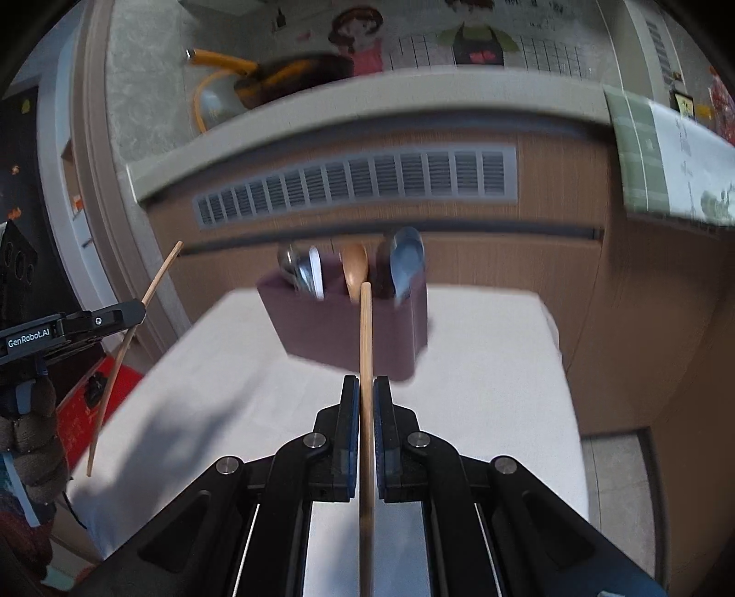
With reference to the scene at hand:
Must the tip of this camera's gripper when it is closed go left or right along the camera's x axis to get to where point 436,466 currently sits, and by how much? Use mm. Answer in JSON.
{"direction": "right", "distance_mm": 18}

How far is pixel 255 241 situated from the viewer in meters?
0.50

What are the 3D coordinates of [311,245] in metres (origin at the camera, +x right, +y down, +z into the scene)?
(-0.093, -0.113, 0.469)

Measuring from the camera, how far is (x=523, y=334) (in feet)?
1.05

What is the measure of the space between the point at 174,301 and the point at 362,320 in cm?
72.1

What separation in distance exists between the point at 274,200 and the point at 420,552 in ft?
1.64

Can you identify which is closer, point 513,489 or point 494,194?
point 513,489

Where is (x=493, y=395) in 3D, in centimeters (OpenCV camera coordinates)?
(12.9, 8.5, 25.7)

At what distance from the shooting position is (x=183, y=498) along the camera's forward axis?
0.05m

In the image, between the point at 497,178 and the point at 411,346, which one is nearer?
the point at 411,346

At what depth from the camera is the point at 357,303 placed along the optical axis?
0.25 m

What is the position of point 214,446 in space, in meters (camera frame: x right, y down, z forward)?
(-0.164, 0.146, 0.249)

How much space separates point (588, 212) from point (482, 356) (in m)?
0.27

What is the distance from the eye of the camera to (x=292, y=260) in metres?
0.34

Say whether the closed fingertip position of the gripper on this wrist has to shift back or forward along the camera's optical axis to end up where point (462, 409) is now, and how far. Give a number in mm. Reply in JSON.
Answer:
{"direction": "forward", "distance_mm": 122}

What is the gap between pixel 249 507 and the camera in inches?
2.37

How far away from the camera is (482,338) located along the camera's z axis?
13.00 inches

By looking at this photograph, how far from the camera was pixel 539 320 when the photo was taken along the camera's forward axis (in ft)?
1.10

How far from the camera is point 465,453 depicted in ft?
0.70

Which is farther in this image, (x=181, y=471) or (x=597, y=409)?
(x=597, y=409)

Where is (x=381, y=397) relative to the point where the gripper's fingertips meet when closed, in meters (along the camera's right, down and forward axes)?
(0.005, -0.003, -0.023)

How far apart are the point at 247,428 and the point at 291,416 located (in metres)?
0.05

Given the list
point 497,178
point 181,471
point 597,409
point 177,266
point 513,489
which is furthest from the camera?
point 177,266

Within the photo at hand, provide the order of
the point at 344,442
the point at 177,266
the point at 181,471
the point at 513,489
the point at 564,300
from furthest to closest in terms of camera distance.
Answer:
the point at 177,266 > the point at 564,300 > the point at 181,471 > the point at 344,442 > the point at 513,489

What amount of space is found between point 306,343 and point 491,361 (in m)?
0.22

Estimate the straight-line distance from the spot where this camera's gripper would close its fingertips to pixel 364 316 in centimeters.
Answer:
4.0

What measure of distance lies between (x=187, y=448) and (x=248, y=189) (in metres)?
0.41
